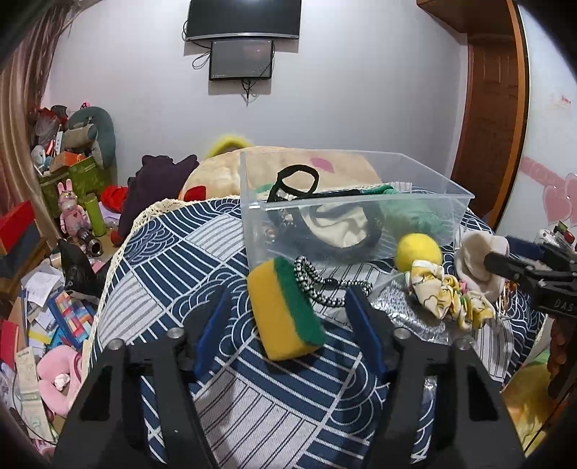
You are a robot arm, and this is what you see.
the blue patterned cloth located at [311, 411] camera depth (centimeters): 10.0
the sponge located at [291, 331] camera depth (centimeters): 11.5
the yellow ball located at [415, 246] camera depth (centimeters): 17.3
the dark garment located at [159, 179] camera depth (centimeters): 60.6
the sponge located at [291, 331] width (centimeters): 3.5
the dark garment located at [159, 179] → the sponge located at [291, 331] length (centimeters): 68.1
